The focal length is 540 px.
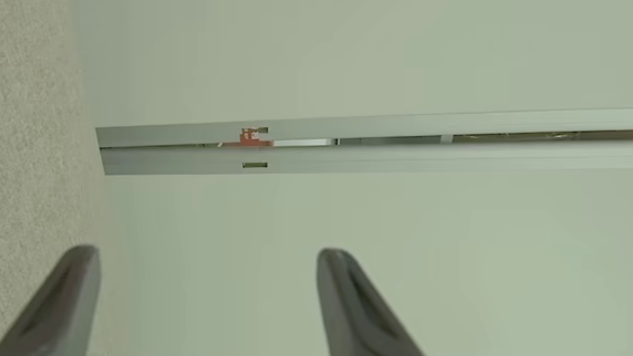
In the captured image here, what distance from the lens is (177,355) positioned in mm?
903

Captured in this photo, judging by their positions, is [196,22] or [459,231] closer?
[196,22]

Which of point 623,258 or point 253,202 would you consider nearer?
point 253,202

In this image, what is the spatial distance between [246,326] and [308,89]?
0.409 metres

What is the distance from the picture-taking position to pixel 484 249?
0.850 meters

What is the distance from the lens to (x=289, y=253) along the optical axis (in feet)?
2.732

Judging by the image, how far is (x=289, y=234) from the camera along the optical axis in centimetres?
82.0

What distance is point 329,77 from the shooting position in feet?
2.379

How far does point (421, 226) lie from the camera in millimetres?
827

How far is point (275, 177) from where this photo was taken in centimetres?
77.9

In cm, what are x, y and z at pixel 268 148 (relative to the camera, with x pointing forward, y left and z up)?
(76.1, 6.7, 4.1)

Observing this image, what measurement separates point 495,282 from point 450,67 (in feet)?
1.114

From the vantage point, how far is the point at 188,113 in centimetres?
72.5

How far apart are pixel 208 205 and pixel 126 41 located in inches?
10.12

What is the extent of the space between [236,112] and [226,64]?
64mm

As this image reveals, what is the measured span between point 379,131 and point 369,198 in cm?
10.1

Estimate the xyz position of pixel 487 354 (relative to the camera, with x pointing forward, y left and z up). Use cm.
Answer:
(93.3, -27.4, -28.9)

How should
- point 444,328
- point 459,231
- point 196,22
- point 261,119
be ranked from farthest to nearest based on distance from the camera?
point 444,328
point 459,231
point 261,119
point 196,22

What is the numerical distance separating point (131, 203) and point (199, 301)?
20.4 cm

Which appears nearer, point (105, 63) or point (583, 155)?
point (105, 63)

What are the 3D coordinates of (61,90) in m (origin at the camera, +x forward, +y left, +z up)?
(0.318, 0.157, 0.057)

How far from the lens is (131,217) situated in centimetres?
78.2

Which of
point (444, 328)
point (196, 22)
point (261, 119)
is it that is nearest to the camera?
point (196, 22)
